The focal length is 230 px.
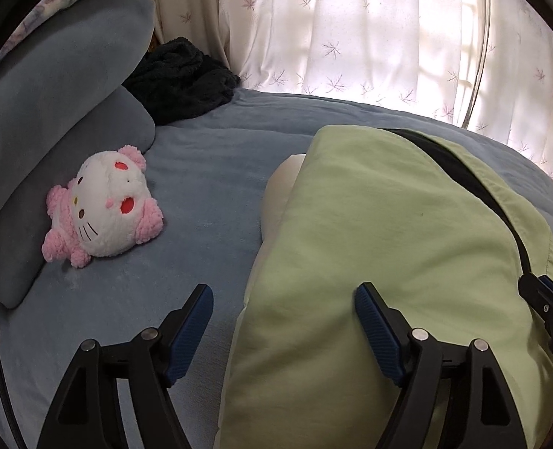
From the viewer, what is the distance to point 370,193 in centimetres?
14.9

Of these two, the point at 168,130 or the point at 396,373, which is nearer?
the point at 396,373

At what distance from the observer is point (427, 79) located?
58.9 centimetres

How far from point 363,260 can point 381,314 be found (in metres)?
0.044

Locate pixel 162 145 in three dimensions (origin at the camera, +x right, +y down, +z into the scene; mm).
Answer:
(-323, -225, 574)

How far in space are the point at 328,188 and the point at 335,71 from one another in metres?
0.800

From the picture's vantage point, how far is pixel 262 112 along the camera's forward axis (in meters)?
0.715

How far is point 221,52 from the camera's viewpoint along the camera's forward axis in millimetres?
733

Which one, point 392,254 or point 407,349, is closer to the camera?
point 407,349

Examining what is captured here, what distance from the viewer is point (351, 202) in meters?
0.145

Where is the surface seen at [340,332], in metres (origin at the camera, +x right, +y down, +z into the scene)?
(0.030, 0.051, 0.098)

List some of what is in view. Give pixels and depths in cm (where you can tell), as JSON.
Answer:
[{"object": "green garment", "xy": [387, 243], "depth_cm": 12.9}, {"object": "pink plush cat", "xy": [101, 213]}, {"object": "bare bed", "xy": [206, 168]}]

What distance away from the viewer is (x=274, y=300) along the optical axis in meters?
0.106

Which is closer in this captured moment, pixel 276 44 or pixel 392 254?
pixel 392 254

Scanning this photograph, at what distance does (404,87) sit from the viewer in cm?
65.4

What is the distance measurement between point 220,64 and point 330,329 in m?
1.002

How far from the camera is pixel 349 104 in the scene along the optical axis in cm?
75.1

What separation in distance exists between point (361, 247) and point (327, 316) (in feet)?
0.153
